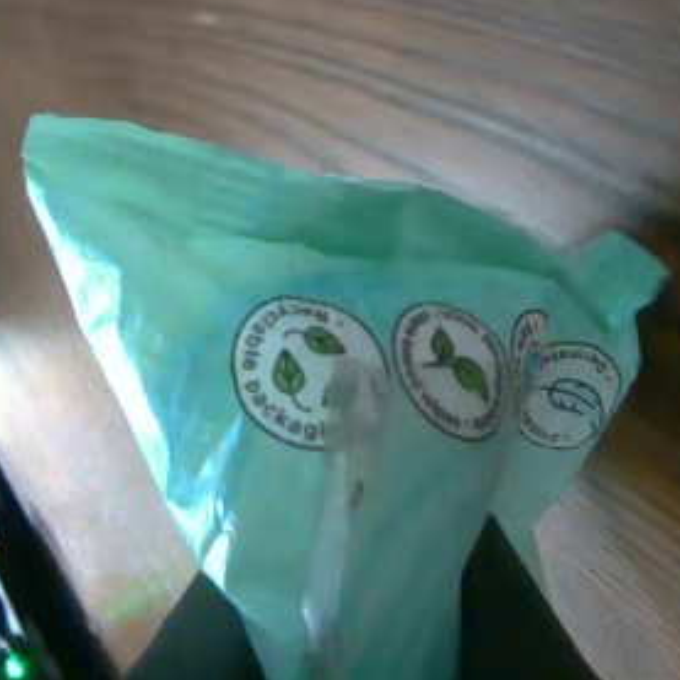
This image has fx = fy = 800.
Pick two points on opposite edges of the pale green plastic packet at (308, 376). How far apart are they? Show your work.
Actual size: about 4.9 cm
Edge pixels: (251, 640), (351, 179)
Size in the image = sqrt((351 - 251)^2 + (640 - 179)^2) = 472 px
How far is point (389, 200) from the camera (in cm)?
9.3
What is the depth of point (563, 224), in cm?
11.4
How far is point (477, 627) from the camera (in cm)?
6.8
